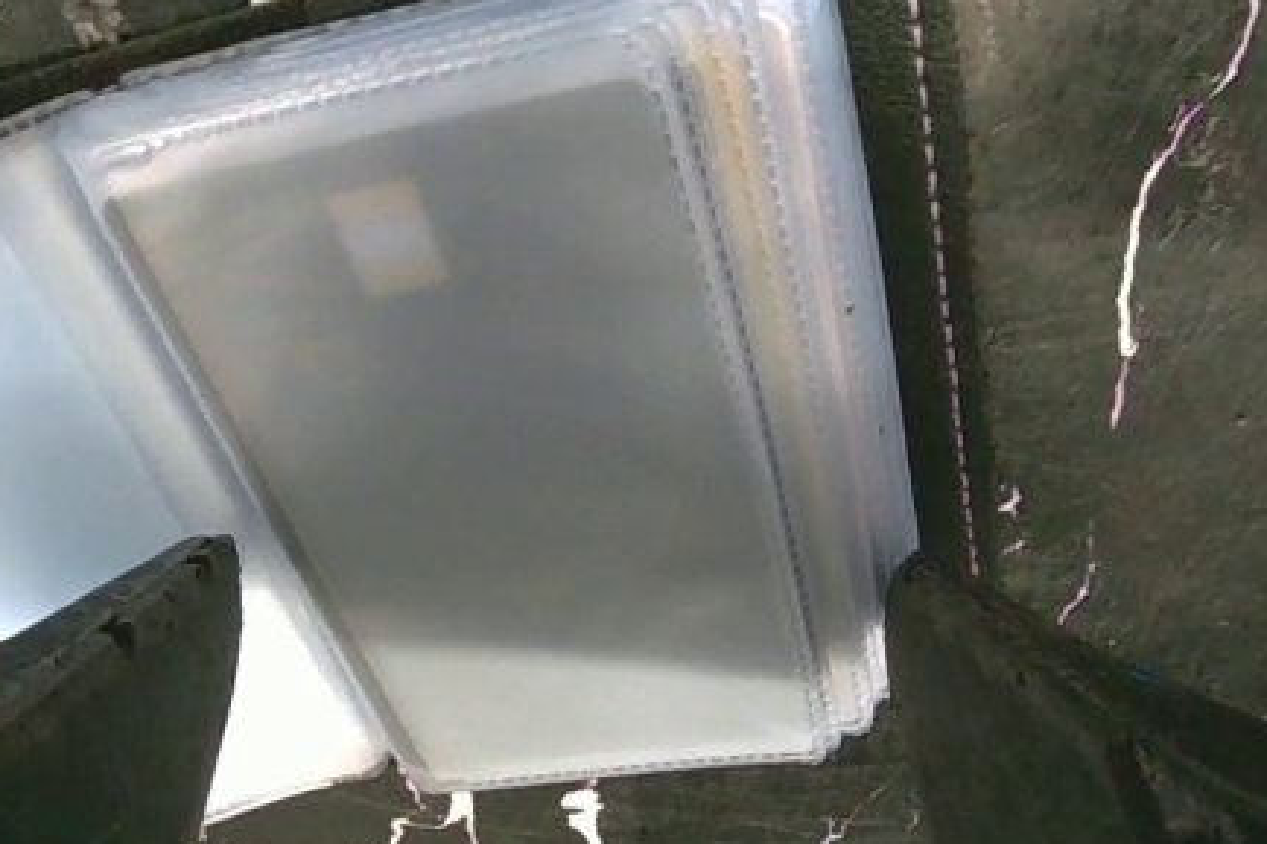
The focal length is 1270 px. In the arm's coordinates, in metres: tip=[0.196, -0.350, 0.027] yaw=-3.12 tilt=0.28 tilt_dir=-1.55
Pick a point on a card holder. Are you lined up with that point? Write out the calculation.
Card holder: pixel (567, 597)
Spot straight below the gripper: (556, 576)
Error right in the picture ≈ 0.001 m
Error up in the picture ≈ 0.004 m
Picture right, in the arm's axes = (cos(yaw), sin(yaw)) = (cos(-3.12), sin(-3.12)) = (-1.000, -0.022)
Picture up, in the arm's axes = (-sin(yaw), cos(yaw)) = (0.022, -1.000)
Move = error right × picture right + error up × picture up = 0.001 × (-1.000, -0.022) + 0.004 × (0.022, -1.000) = (-0.001, -0.004) m
Goal = tip + move = (0.196, -0.350) + (-0.001, -0.004) = (0.195, -0.354) m
Length of the move = √((-0.001)² + (-0.004)²) = 0.004 m
Lined up (within 0.02 m)? 0.004 < 0.02, so yes
